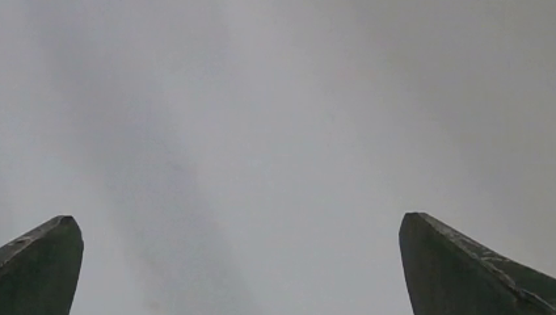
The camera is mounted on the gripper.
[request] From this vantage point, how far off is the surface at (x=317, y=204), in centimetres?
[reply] I'd estimate 40.0 cm.
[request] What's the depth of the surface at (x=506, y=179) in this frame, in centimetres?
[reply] Depth: 37.6 cm.
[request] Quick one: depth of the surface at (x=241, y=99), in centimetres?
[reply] Somewhere near 43.7 cm.
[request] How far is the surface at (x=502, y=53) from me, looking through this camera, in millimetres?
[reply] 399 mm or so.
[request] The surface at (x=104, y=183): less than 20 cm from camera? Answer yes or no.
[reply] no
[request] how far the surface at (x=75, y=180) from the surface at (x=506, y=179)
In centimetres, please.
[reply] I'd say 32.3 cm.
